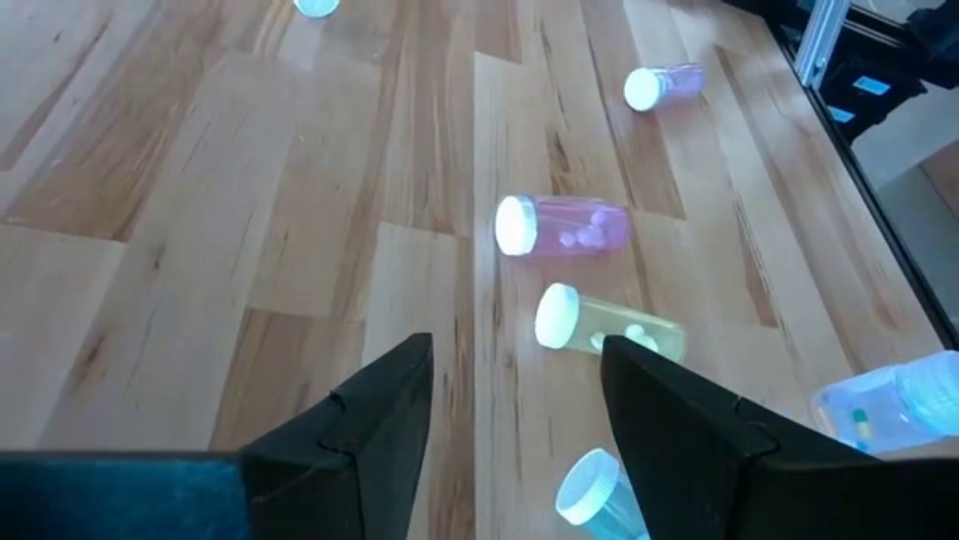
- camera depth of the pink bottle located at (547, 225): 21.2cm.
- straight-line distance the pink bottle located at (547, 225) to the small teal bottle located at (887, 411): 17.0cm.
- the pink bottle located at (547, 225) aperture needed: 2.6cm.
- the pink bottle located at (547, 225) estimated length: 6.5cm.
